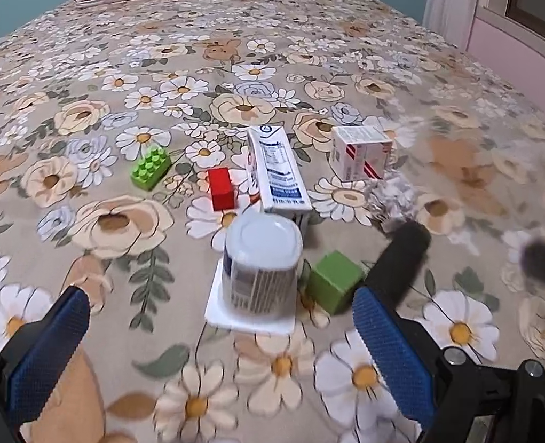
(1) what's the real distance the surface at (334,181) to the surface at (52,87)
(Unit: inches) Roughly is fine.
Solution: The real-world distance between the surface at (334,181) and the surface at (52,87) is approximately 20 in.
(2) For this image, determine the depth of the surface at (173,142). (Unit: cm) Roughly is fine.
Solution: Looking through the camera, the surface at (173,142) is about 35 cm away.
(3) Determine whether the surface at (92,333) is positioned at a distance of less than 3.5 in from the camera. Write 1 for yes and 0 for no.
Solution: 0
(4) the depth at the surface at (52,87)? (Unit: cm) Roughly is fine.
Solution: The surface at (52,87) appears at a camera distance of 46 cm.
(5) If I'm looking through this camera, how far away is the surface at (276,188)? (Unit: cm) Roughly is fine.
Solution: The distance from the camera to the surface at (276,188) is 25 cm.
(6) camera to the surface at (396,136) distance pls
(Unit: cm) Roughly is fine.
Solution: Looking through the camera, the surface at (396,136) is about 41 cm away.
